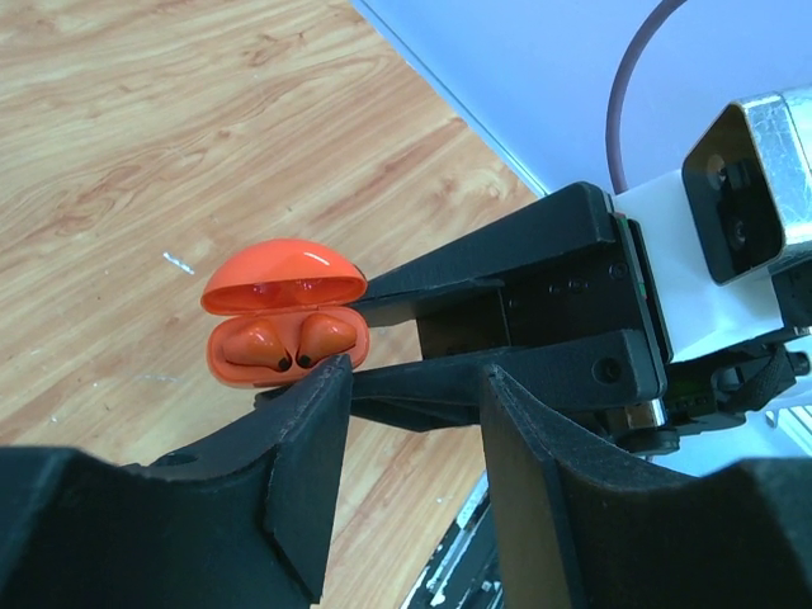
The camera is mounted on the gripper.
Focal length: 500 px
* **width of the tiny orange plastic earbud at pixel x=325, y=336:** 1.6 cm
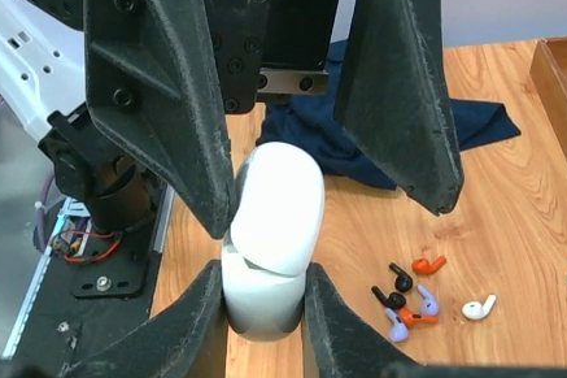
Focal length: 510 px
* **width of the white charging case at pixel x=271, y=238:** 2.0 cm
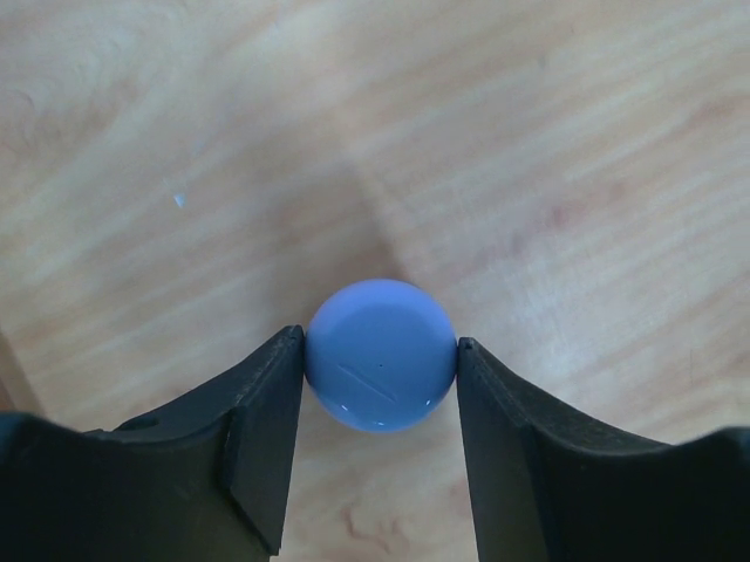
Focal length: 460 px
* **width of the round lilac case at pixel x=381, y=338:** 4.5 cm
